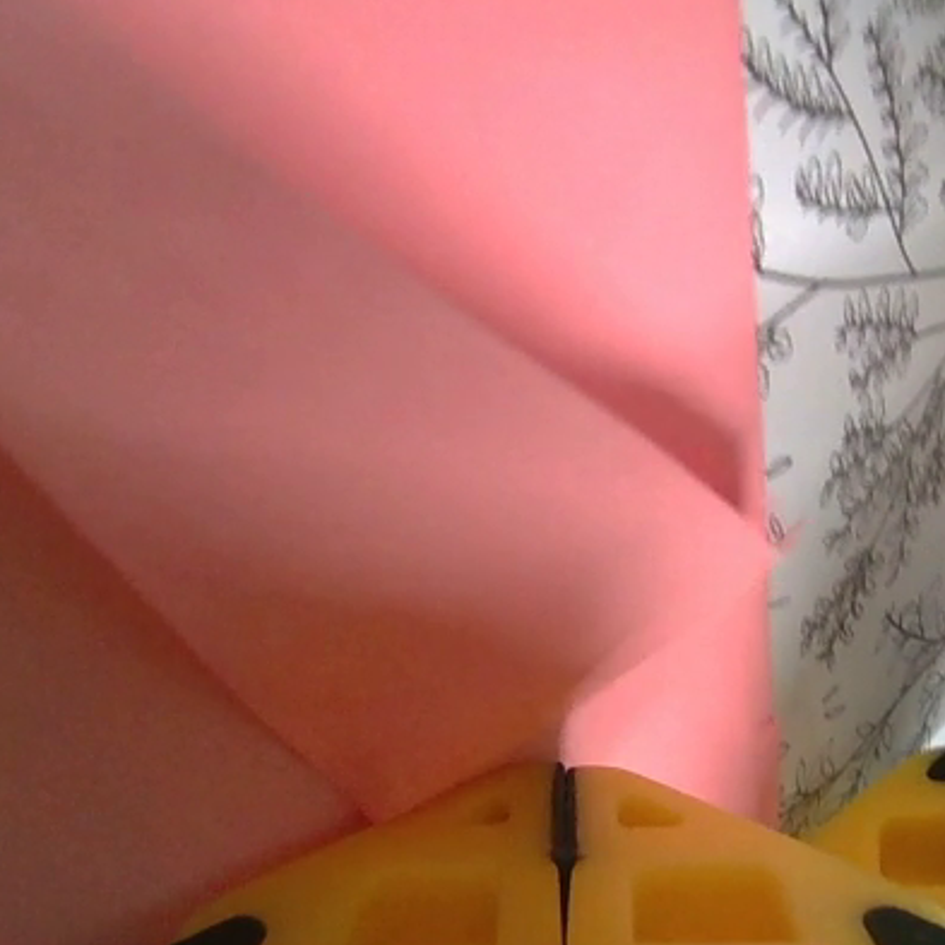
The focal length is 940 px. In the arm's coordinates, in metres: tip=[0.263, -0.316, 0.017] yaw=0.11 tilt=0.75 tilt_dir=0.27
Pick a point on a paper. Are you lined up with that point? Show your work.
Paper: pixel (299, 323)
Where the gripper would land, going straight down: (540, 795)
Offset right in the image ≈ -0.022 m
Offset up in the image ≈ 0.052 m
Image right, in the arm's axes = (cos(yaw), sin(yaw)) = (cos(0.11), sin(0.11)) = (0.994, 0.110)
Image up, in the arm's axes = (-sin(yaw), cos(yaw)) = (-0.110, 0.994)
Move = offset right * image right + offset up * image up = -0.022 * (0.994, 0.110) + 0.052 * (-0.110, 0.994) = (-0.028, 0.049) m
Target = tip + move = (0.263, -0.316) + (-0.028, 0.049) = (0.235, -0.267) m
Length of the move = sqrt((-0.028)^2 + 0.049^2) = 0.056 m
Lined up (within 0.02 m)? 0.056 >= 0.02, so no
